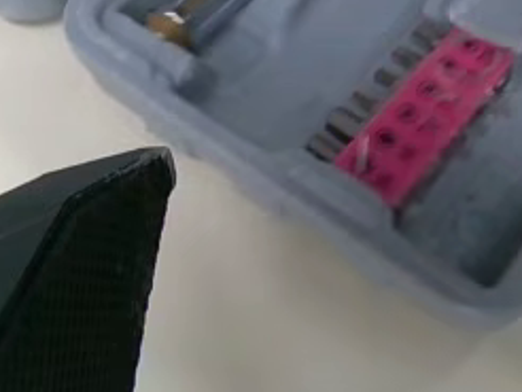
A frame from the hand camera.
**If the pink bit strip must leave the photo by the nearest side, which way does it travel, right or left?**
right

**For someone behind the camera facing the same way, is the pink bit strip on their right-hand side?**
yes

